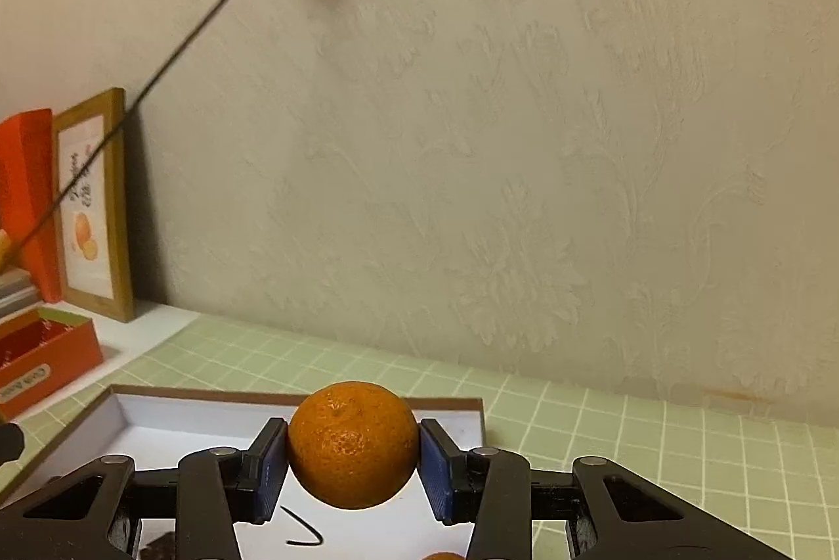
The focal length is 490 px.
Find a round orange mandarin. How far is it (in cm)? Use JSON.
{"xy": [352, 443], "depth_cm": 11.5}
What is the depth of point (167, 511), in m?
0.088
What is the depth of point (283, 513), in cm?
31.6
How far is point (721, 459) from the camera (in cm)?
29.0
